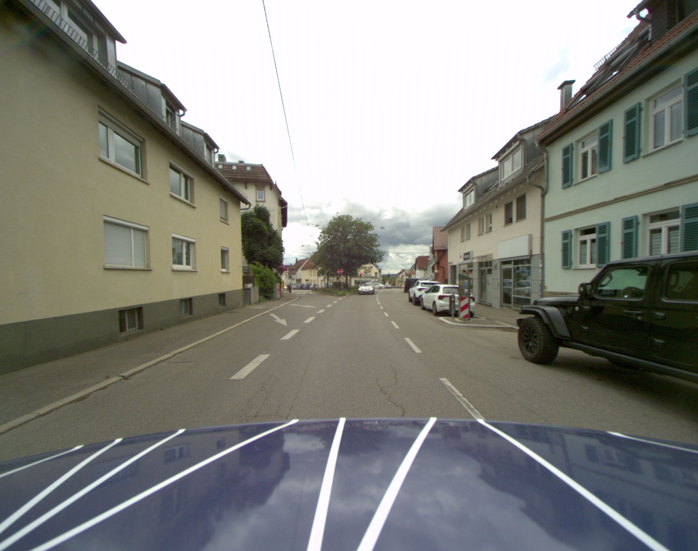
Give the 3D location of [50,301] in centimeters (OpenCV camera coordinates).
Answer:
(-641, 56, 558)

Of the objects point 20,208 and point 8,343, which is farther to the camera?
point 20,208

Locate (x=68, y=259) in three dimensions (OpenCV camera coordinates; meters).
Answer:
(-6.45, -0.36, 6.02)

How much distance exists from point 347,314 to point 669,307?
11.1 meters

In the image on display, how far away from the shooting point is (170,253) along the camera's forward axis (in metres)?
9.93

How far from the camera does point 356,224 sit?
3677 cm

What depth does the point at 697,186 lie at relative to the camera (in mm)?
6311

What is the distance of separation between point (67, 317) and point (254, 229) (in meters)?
20.2

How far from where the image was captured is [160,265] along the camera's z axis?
365 inches

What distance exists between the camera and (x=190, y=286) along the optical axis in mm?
11090

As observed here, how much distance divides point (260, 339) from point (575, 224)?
37.4ft

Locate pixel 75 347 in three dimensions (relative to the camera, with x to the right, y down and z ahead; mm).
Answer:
(-6398, 1693, 6055)

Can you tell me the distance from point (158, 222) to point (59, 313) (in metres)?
4.45

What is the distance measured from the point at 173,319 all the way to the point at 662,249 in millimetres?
15107

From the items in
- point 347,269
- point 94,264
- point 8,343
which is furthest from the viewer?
point 347,269

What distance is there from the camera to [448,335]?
844cm

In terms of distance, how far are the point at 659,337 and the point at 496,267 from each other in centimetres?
1318

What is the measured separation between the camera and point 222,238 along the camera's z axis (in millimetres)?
14737

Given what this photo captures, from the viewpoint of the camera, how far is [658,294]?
125 inches

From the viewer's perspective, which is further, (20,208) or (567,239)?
(567,239)

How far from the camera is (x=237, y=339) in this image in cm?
840

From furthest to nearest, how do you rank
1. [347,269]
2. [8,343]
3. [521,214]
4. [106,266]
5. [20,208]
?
[347,269] → [521,214] → [106,266] → [20,208] → [8,343]
